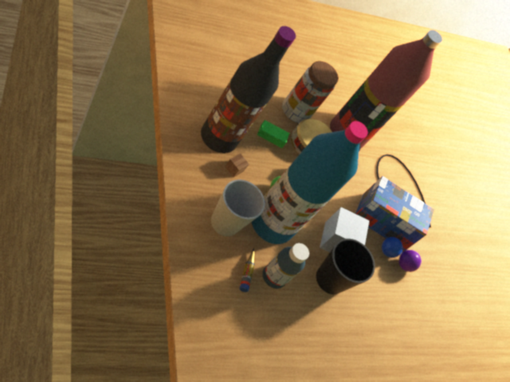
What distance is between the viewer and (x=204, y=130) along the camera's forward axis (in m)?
1.347

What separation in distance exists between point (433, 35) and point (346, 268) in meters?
0.445

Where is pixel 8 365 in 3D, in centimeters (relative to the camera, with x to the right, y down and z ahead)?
(-39.5, 28.0, 115.9)

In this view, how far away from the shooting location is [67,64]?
3.232 feet

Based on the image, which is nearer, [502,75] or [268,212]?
[268,212]

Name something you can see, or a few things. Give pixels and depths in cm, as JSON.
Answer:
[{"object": "cube", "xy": [343, 228], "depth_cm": 131.0}]

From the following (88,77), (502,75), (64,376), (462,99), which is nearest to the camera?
(64,376)

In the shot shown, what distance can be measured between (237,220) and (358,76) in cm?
58.2

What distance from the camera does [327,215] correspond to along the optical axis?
1.390 m

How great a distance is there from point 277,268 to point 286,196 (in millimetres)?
122

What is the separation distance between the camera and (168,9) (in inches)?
58.69

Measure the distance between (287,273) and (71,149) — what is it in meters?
0.450

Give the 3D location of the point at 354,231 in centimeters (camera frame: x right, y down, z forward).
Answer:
(18.1, 7.3, 131.7)

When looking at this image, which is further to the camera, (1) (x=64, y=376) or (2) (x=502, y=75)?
(2) (x=502, y=75)

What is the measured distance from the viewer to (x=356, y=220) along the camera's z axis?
4.369ft

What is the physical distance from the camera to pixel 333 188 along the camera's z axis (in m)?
1.147

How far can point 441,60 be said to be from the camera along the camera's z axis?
1.780 meters

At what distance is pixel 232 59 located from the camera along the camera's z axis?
1.493 m
